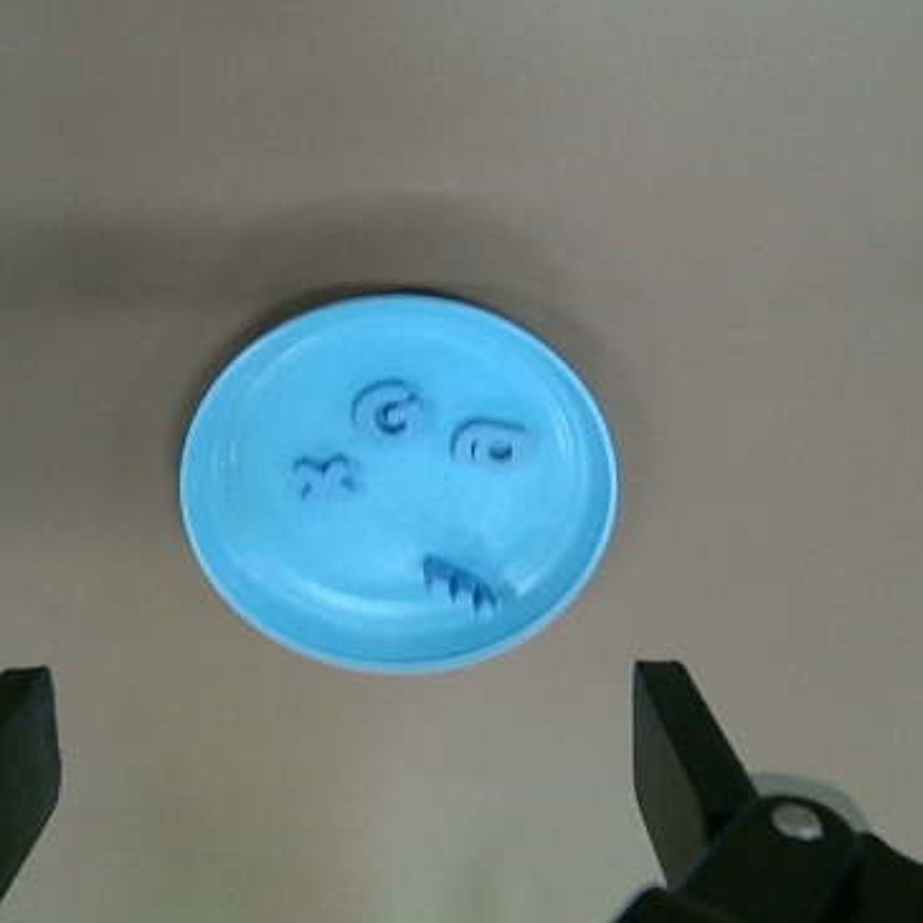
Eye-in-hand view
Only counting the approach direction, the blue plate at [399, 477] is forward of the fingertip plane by 0.297 m.
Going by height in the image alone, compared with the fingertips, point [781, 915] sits lower.
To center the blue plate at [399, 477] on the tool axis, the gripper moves 0.009 m right and 0.048 m down.
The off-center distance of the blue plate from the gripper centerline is 0.009 m right.
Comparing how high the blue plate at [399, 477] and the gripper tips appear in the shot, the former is higher.
